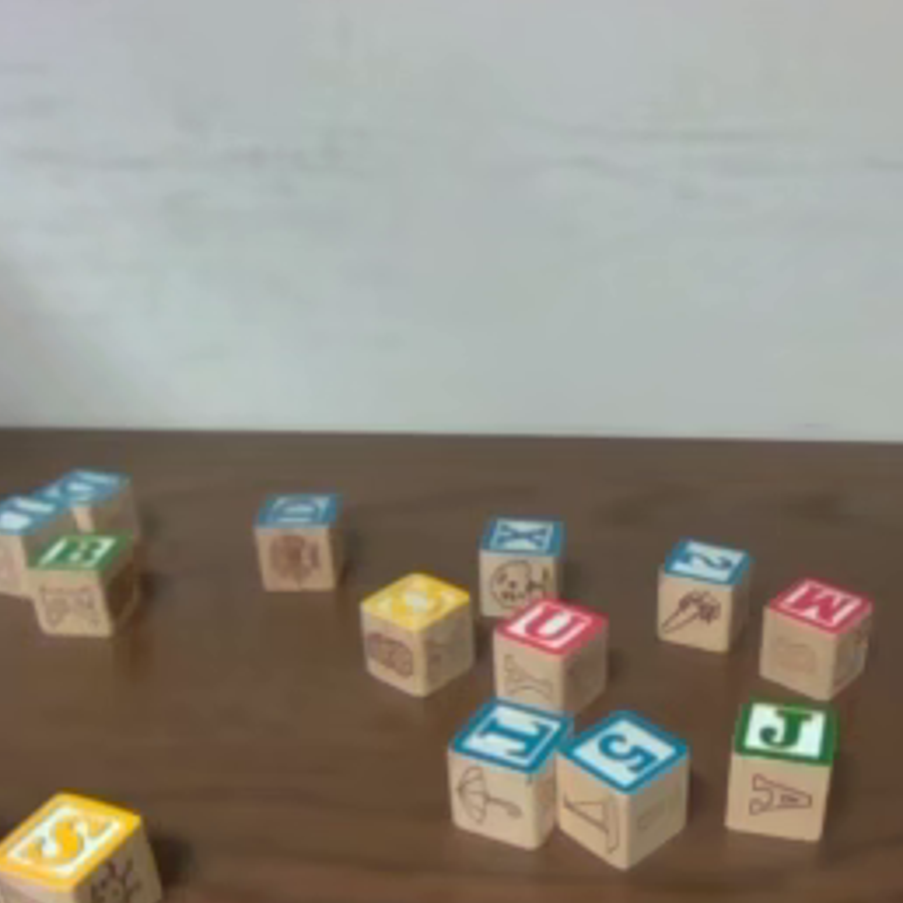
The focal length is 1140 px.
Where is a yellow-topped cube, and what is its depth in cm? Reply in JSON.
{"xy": [71, 862], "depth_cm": 30.2}
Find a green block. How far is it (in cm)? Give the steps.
Location: (789, 733)
Edge pixels: (740, 727), (834, 737)
Span in the image = √((834 − 740)² + (737 − 727)²) = 95 px
True span ≈ 2.9 cm
Depth = focal length × true span / span in the image = 1140 × 2.9 / 95 = 34.8 cm
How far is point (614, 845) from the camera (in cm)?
34.1
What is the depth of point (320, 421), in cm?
62.4
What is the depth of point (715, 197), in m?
0.566
